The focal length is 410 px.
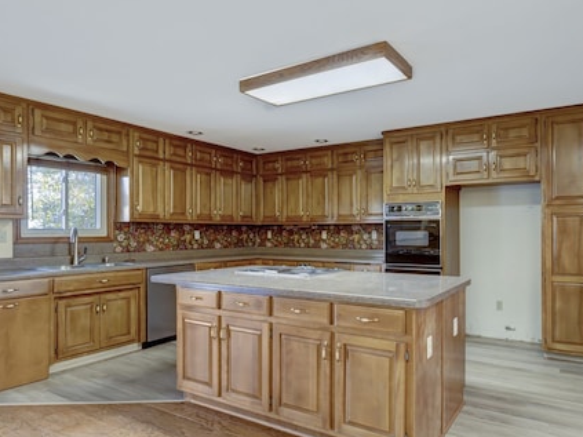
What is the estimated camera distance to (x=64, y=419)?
9.42 feet

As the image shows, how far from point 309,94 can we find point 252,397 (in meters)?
2.06

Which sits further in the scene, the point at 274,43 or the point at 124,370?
the point at 124,370

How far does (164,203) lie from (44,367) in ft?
6.66

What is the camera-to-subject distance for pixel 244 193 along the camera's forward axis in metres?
6.03

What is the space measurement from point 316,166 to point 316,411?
3.73 meters

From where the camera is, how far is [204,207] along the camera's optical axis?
549 centimetres

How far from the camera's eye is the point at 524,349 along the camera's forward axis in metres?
3.87

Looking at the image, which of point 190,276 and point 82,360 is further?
point 82,360

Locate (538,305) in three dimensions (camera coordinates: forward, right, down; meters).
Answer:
(4.07, 2.64, 0.93)

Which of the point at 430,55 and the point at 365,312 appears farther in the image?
the point at 430,55

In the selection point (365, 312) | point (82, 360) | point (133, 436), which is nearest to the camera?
point (365, 312)

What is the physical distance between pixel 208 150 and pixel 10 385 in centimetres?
319

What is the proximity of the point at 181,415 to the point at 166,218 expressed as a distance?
8.78 ft

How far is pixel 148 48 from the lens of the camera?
280 centimetres

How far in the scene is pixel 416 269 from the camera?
4.28 metres

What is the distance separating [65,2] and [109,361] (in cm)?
309

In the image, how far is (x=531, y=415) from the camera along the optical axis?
2.48 meters

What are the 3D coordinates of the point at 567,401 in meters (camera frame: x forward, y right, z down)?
(2.65, 1.95, 1.30)

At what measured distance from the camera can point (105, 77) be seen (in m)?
3.34

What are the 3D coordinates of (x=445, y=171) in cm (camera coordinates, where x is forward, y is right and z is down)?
(418, 163, -49)

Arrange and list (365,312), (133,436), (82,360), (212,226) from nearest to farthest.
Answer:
(365,312) → (133,436) → (82,360) → (212,226)

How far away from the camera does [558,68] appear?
2.73 m
